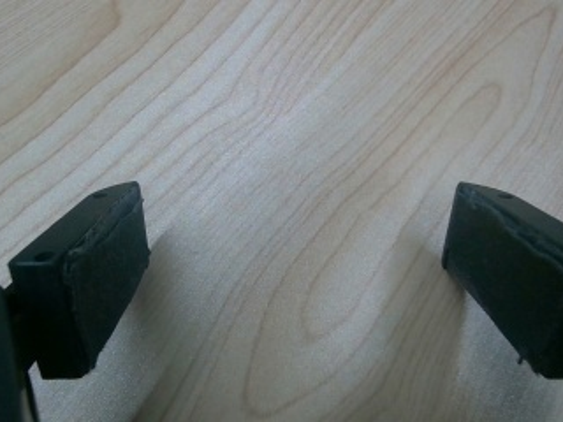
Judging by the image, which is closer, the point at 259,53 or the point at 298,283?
the point at 298,283

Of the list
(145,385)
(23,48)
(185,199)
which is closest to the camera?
(145,385)

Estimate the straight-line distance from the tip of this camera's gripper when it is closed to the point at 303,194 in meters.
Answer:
0.007

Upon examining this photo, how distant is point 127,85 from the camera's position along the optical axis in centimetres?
12.6

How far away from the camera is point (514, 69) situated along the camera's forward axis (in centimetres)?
13.5

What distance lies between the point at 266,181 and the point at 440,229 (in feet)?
0.169

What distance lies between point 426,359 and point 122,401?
7.4 centimetres

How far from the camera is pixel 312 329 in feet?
0.317

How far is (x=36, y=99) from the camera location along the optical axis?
0.122 meters

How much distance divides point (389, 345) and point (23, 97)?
135 mm

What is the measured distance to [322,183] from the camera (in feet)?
0.373

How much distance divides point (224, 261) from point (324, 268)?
0.027 meters

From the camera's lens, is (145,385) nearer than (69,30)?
Yes

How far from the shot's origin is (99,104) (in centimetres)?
12.2

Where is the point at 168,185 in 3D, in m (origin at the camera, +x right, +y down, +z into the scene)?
(-0.033, -0.008, 0.111)

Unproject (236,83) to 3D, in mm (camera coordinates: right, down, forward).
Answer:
(-15, -43, 128)

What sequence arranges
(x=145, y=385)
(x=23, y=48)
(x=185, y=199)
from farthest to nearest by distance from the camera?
(x=23, y=48) > (x=185, y=199) > (x=145, y=385)

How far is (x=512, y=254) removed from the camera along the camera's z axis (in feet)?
0.239

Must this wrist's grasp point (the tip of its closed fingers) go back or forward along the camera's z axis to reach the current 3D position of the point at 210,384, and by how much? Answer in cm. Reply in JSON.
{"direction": "back", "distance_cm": 2.2}

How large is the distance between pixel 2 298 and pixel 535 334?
0.090 metres

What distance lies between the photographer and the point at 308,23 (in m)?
0.141

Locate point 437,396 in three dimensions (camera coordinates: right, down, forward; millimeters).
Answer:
(37, 44, 92)

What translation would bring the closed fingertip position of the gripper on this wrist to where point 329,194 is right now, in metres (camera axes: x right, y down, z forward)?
(0.008, -0.007, 0.001)

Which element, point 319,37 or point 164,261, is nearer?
point 164,261

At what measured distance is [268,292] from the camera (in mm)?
100

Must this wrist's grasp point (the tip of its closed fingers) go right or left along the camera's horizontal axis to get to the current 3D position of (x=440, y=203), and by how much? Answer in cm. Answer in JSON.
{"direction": "right", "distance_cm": 4.1}
